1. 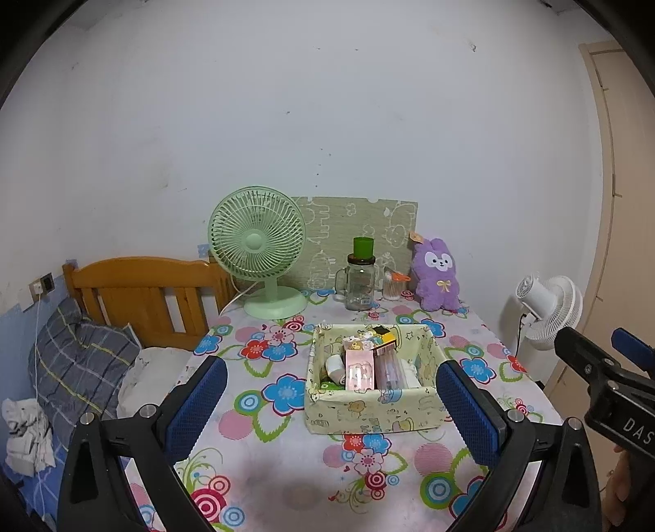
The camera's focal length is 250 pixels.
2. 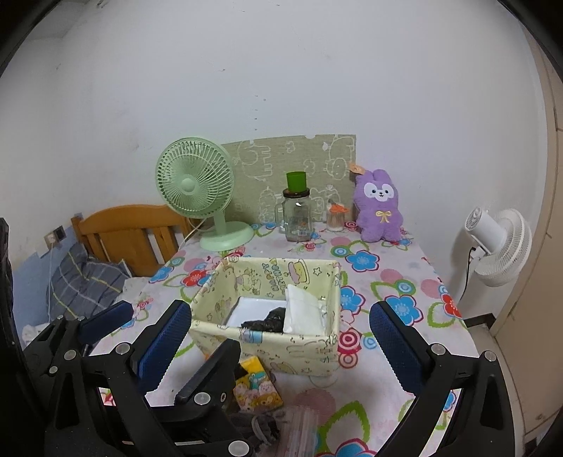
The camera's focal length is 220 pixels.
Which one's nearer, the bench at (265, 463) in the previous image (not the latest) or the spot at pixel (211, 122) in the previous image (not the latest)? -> The bench at (265, 463) in the previous image (not the latest), it seems.
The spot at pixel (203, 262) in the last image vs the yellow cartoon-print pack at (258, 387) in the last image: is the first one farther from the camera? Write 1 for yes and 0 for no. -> 1
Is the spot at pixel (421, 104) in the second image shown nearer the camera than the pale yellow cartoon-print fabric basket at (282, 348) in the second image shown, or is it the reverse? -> The pale yellow cartoon-print fabric basket at (282, 348) in the second image shown is in front.
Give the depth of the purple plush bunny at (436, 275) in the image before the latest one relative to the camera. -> Roughly 655mm from the viewpoint.
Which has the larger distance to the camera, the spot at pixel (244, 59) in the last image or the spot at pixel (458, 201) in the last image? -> The spot at pixel (458, 201) in the last image, by depth.
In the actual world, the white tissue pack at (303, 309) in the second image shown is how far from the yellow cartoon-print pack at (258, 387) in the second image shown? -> Best guess: 131mm.
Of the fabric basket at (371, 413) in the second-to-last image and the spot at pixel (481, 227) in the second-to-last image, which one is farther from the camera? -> The farther one is the spot at pixel (481, 227) in the second-to-last image.
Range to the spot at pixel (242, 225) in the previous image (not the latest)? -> Depth: 486mm.
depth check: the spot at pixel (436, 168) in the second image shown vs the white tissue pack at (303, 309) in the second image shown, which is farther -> The spot at pixel (436, 168) in the second image shown, I'd say.
